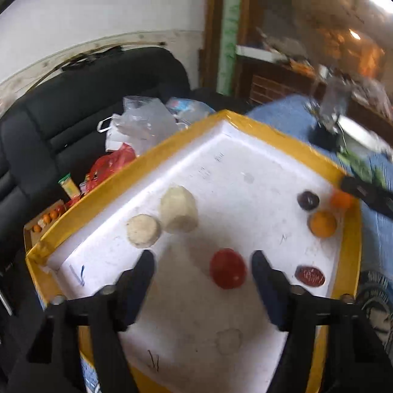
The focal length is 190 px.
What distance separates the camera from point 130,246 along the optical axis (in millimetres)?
155

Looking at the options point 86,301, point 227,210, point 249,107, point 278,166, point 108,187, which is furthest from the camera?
point 249,107

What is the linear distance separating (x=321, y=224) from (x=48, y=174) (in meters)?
0.820

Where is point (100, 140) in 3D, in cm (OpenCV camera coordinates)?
(-39.8, -23.5, 67.6)

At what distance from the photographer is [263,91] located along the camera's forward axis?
2.982 ft

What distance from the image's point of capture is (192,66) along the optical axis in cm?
119.9

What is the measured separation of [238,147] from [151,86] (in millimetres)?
814

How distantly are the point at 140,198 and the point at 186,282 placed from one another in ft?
0.323

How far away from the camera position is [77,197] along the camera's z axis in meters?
0.644

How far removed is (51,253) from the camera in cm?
11.5

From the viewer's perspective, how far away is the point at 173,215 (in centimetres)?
15.1

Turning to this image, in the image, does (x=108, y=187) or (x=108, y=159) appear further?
(x=108, y=159)

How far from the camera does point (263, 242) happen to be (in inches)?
6.74

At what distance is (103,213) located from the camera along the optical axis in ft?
0.520

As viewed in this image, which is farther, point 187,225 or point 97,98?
point 97,98

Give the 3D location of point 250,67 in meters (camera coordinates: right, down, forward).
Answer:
(0.305, -0.758, 0.871)

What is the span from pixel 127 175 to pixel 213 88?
4.438 ft
